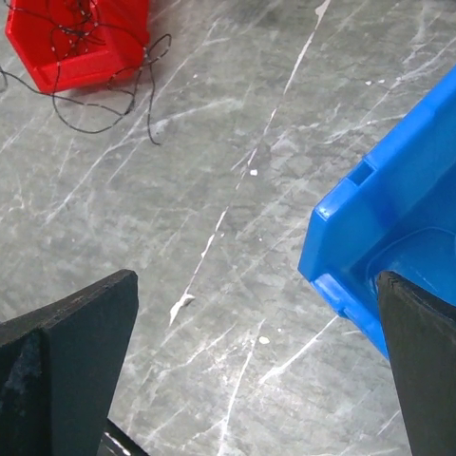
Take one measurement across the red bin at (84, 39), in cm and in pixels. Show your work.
True span ≈ 13.5 cm
Edges: (12, 46), (146, 46)
Apparent span = 146 − 12 = 134 px
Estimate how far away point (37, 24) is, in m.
0.43
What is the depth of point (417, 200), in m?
0.30
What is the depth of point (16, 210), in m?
0.47
